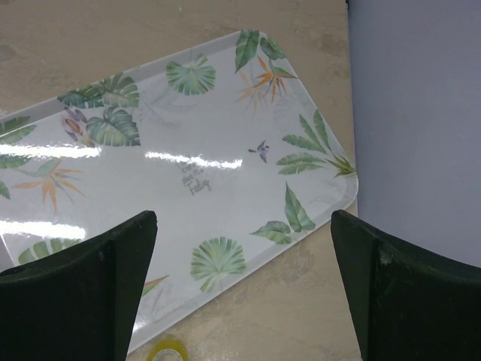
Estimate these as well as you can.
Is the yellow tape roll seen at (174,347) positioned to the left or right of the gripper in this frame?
Left.

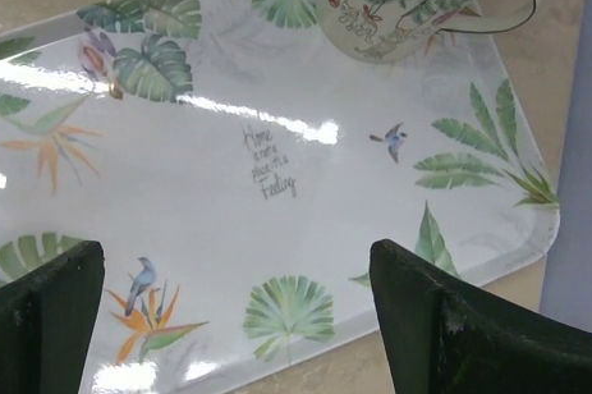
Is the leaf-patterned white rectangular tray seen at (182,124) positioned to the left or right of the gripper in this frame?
Left.

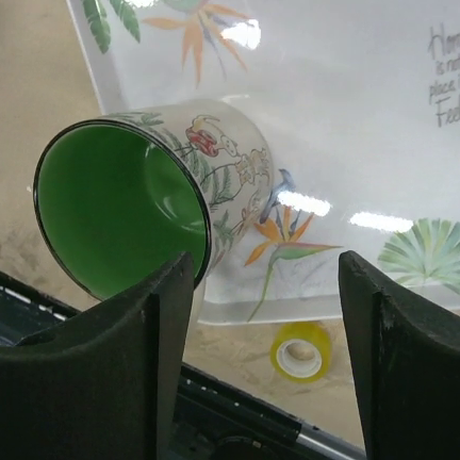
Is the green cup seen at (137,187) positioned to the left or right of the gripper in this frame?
Left.

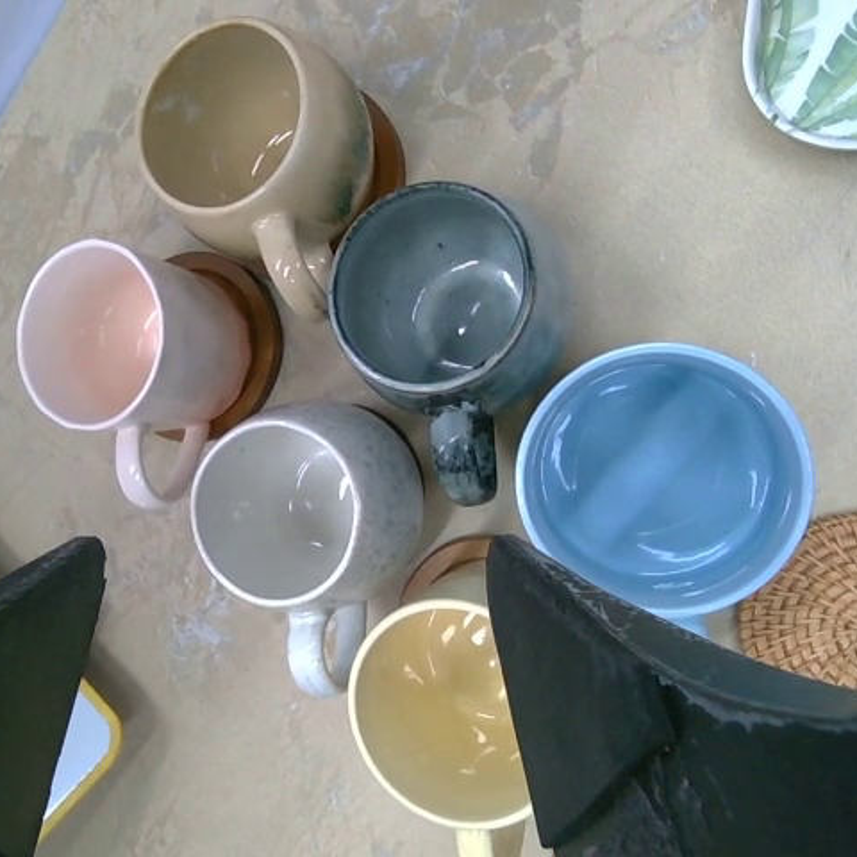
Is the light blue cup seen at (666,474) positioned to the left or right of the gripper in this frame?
Right.

